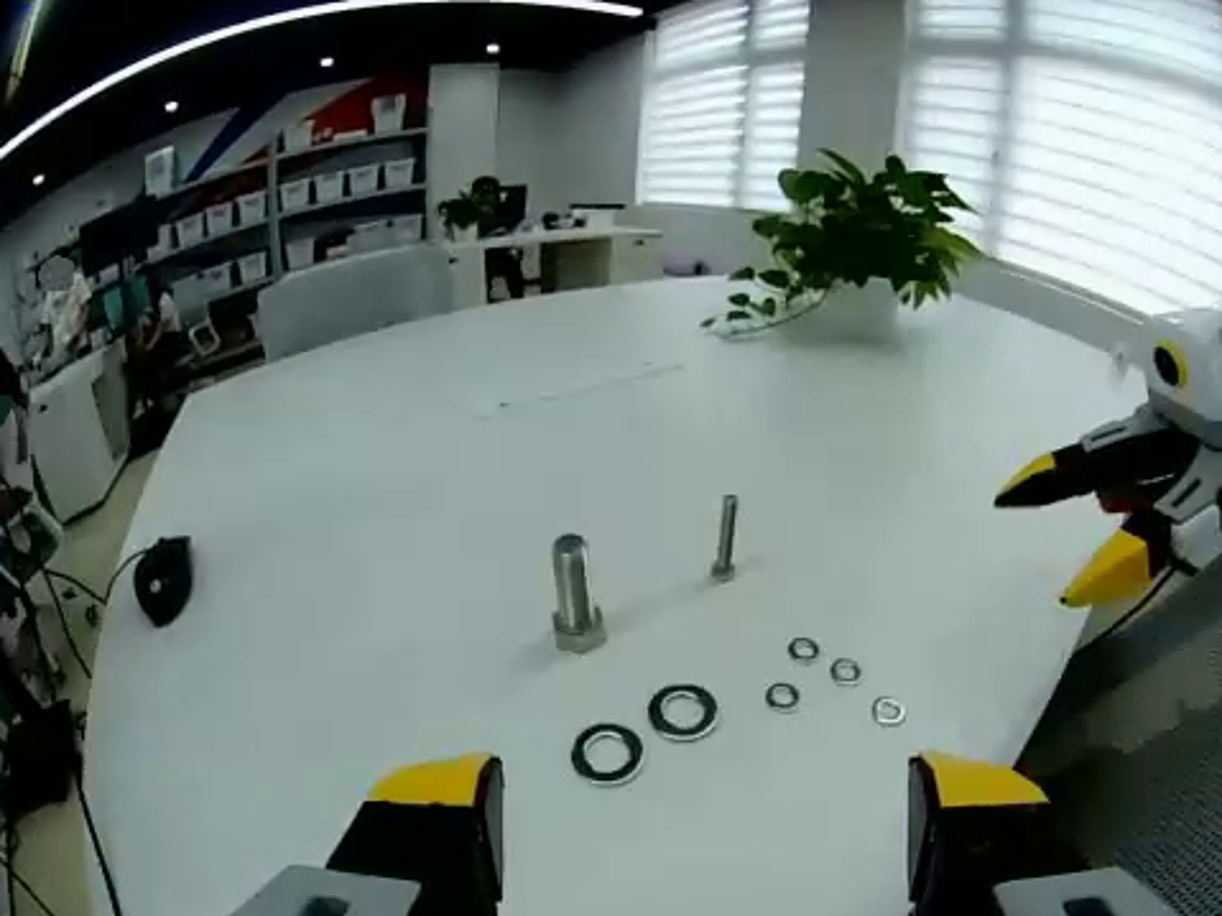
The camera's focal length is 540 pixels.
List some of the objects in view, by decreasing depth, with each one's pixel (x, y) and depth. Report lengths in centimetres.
white storage bin: [360, 179]; 308.6 cm
green potted plant: [463, 213]; 251.1 cm
green potted plant: [853, 246]; 83.0 cm
silver metal bolt: [577, 621]; 29.8 cm

